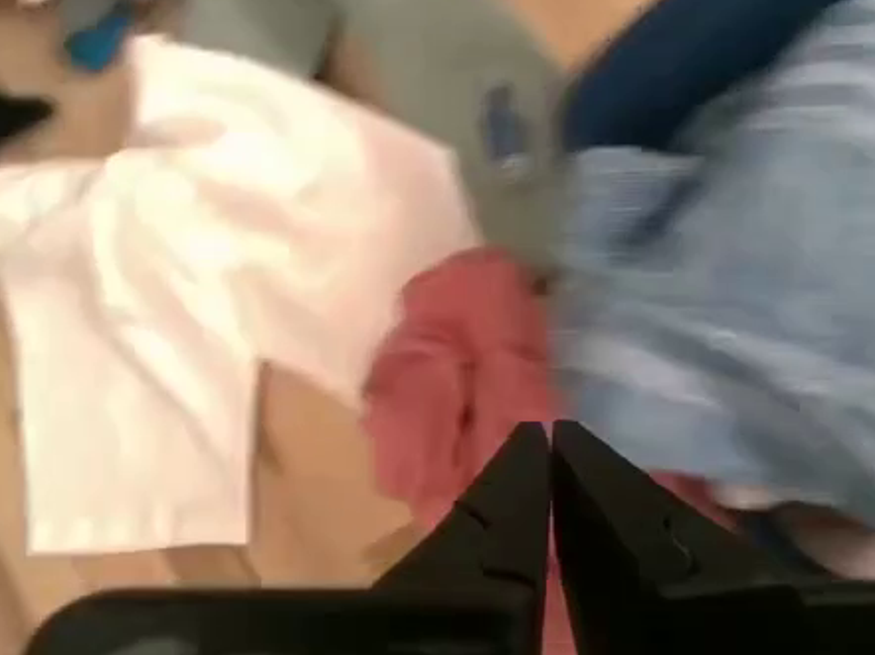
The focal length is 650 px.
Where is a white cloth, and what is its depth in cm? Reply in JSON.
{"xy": [202, 254], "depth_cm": 32.1}
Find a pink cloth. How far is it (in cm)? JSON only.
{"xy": [458, 386], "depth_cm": 27.7}
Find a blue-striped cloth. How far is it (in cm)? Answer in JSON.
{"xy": [836, 303], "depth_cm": 14.8}
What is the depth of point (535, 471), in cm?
8.4
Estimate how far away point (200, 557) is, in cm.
33.2
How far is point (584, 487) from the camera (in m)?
0.080
